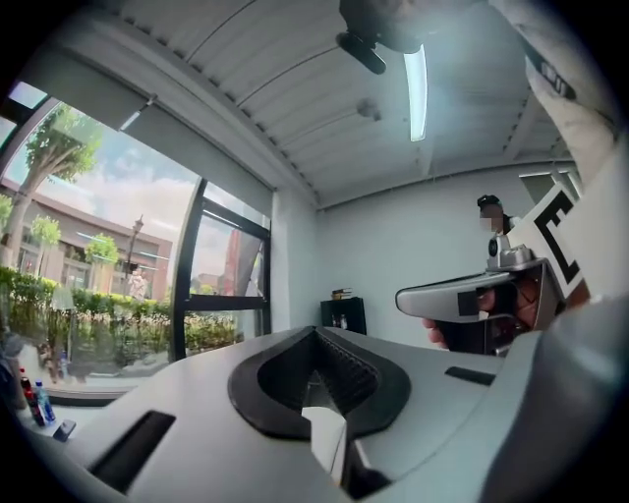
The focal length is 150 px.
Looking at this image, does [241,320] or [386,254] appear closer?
[241,320]

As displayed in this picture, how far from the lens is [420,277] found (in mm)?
1845

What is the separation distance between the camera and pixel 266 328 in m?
1.476

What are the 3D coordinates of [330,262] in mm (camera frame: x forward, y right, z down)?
(2487, 278, 179)

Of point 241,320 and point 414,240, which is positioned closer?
point 241,320

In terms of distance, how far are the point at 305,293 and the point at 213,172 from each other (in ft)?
5.404

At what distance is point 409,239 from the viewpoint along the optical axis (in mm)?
2032

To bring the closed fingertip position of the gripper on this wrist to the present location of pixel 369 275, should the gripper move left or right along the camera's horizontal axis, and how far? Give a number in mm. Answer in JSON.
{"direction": "right", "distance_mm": 825}

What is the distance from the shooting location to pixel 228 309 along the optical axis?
1.162 m

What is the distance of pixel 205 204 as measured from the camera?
1.140m

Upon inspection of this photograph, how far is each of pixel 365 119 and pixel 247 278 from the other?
88.38 inches

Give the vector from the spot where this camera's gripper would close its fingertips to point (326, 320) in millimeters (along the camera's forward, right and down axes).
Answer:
(1693, 153, 826)

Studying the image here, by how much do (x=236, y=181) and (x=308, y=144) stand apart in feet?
3.381

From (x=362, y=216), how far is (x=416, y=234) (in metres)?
0.922

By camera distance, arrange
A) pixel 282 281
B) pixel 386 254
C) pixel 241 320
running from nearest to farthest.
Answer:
pixel 241 320, pixel 282 281, pixel 386 254

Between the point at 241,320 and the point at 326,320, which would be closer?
the point at 241,320

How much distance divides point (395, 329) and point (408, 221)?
5.368 ft

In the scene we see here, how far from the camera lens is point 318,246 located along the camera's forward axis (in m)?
2.517

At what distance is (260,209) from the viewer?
5.586 feet

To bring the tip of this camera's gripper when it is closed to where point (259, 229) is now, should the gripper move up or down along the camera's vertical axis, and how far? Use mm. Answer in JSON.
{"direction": "up", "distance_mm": 330}

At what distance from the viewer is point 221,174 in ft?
4.076

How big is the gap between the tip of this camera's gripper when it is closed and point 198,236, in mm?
1390

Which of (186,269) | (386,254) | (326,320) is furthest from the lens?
(386,254)

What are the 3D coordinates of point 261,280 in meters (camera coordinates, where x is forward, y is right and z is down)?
(1.617, -0.590, 0.321)

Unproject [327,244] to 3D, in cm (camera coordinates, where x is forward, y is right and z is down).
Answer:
(260.1, 23.9, -14.2)

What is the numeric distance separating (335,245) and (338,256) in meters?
0.218

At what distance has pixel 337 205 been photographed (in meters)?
2.723
